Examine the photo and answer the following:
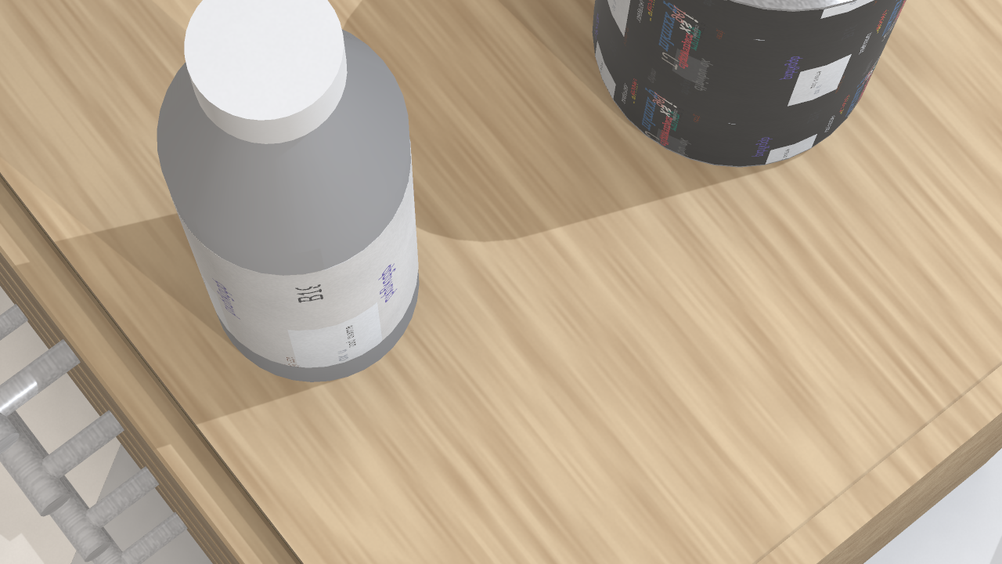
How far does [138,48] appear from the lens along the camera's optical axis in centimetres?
59.9

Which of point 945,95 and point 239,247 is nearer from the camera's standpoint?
point 239,247

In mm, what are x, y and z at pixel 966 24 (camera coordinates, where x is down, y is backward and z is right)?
(-68, -605, 123)

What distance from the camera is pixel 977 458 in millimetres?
779

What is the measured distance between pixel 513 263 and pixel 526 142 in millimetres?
33

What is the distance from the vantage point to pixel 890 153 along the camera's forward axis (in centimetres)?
59.4

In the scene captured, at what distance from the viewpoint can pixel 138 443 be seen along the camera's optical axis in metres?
0.668

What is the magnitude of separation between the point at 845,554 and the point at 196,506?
0.199 metres

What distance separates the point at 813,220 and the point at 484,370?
9.4 centimetres

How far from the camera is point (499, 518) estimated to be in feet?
1.856

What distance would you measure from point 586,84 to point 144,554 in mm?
341

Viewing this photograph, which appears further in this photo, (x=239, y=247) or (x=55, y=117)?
(x=55, y=117)

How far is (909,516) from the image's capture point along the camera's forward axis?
79.6 cm

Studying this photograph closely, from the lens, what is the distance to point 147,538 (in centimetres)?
86.0

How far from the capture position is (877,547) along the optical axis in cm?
84.3

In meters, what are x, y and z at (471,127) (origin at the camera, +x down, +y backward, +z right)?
(-0.040, -0.595, -0.008)

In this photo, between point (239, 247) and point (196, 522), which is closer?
point (239, 247)

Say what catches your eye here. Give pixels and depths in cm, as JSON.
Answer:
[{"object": "bottle", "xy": [293, 185], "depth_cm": 45.4}]
